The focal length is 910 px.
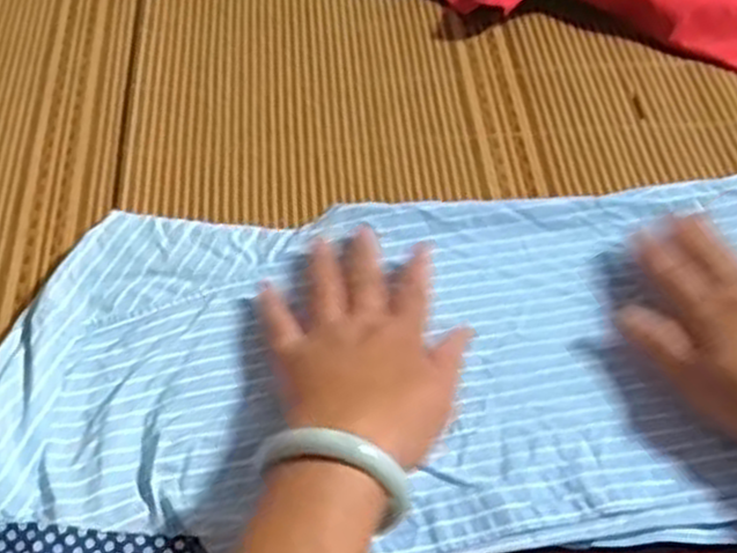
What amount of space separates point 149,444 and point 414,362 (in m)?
0.152

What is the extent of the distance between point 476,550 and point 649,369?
146 mm

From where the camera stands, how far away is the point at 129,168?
64.1 centimetres

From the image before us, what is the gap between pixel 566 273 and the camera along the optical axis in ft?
1.953

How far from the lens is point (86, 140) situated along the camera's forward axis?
65.1 cm

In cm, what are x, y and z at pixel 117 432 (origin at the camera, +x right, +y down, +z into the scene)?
(-14.1, 8.6, 49.8)

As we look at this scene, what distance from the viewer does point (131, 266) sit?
56.9 cm

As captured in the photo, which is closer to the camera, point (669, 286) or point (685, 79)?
point (669, 286)

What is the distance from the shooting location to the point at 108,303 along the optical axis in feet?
1.805

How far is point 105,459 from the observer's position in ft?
1.594

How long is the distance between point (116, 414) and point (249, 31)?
378 mm

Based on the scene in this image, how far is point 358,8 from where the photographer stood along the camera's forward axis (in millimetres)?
770

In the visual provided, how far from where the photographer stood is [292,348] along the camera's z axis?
51.5 cm

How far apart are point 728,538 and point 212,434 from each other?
27.2cm

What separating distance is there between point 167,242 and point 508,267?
222 millimetres

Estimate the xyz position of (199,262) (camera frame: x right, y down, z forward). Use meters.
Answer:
(-0.110, -0.010, 0.576)

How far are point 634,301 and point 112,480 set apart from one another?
32.4 centimetres

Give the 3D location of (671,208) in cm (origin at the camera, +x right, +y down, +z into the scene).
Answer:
(19.7, -4.5, 61.8)

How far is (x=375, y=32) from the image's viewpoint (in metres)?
0.750
